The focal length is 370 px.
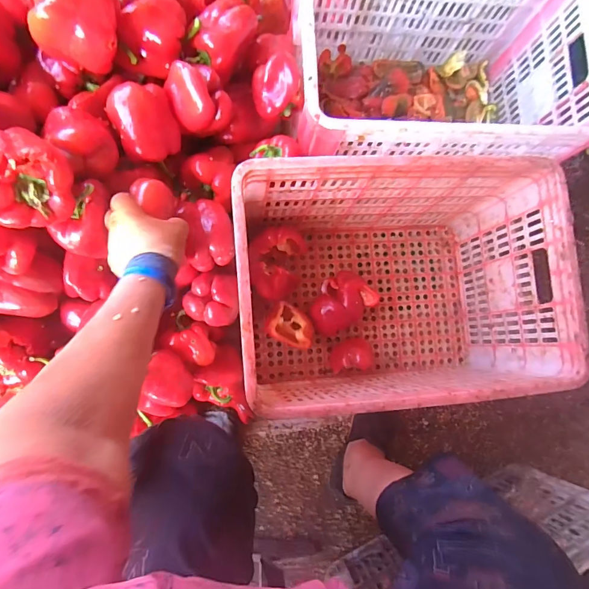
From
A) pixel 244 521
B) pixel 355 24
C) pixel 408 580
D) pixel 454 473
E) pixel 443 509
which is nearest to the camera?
pixel 244 521

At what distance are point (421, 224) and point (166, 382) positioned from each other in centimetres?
60.8

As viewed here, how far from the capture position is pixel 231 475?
13.03 inches

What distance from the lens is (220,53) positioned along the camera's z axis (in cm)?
56.6

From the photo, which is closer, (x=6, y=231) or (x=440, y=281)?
(x=6, y=231)

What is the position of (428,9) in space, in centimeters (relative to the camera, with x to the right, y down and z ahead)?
(25.9, -55.3, 75.5)

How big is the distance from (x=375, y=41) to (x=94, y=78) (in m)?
0.583

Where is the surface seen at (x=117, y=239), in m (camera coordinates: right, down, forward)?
(-0.212, -0.065, 0.441)

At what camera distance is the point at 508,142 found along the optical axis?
25.08 inches

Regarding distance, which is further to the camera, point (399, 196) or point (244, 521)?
point (399, 196)

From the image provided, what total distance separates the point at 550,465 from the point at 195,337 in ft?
2.764

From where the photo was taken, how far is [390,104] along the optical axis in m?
0.814

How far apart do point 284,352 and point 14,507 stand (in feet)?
1.927

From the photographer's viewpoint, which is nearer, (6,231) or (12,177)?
(12,177)

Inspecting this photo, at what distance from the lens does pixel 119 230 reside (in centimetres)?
43.7

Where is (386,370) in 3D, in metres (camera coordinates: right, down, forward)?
(0.197, 0.166, 0.788)

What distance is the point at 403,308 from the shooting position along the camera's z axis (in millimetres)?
811

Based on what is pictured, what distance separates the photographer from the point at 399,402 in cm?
49.7

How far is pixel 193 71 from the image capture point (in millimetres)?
520

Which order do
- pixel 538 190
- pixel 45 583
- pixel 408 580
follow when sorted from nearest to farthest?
pixel 45 583, pixel 408 580, pixel 538 190

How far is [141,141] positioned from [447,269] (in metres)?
0.657

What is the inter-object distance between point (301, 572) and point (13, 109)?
90.7 centimetres

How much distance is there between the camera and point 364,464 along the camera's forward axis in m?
0.649
